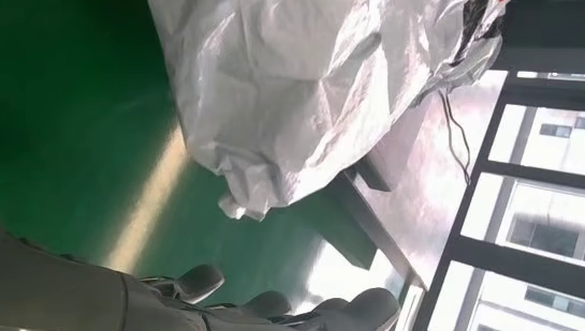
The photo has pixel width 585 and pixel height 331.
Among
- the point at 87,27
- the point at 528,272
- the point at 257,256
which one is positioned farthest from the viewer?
the point at 528,272

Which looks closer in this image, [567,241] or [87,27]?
[87,27]

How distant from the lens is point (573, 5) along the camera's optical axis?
466mm

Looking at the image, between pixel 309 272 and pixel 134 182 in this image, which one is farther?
pixel 309 272

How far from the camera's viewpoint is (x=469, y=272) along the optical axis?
9.951 feet

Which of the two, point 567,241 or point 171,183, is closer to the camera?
point 171,183

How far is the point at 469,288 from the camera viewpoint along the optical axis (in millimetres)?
3002

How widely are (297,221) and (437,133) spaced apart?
26.4 cm

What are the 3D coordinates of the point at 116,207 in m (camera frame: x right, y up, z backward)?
(-0.121, -0.029, -0.313)

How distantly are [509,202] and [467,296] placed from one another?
72.8cm

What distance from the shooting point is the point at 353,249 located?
1.972ft

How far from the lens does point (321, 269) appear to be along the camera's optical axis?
54.8cm

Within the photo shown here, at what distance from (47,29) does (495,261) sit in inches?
121.99

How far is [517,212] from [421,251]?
283.4cm

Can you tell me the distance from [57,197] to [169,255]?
0.105 meters

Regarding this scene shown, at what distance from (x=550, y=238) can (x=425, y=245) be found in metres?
2.756

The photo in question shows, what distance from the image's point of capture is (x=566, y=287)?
106.36 inches

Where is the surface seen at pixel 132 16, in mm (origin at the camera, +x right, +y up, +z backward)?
(-104, 97, -300)

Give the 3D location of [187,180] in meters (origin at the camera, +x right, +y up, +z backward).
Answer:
(-0.083, -0.012, -0.360)

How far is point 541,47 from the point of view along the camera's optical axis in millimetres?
458

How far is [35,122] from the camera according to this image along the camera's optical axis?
0.261 metres

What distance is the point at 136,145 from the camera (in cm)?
31.9

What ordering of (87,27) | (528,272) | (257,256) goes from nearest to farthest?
(87,27)
(257,256)
(528,272)
